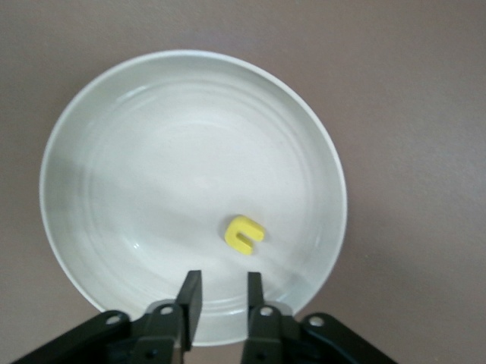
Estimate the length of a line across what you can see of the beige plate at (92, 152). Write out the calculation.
True size: about 19.6 cm
Edge pixels: (48, 139), (339, 248)
Apparent size = sqrt((339 - 48)^2 + (248 - 139)^2) = 311 px
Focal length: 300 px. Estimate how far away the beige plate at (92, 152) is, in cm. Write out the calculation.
Depth = focal length * true size / apparent size = 300 * 19.6 / 311 = 18.9 cm
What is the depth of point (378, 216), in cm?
20.8
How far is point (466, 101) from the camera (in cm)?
18.9
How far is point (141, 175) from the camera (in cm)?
20.5
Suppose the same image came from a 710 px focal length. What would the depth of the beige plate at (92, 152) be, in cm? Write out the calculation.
Depth = focal length * true size / apparent size = 710 * 19.6 / 311 = 44.7 cm
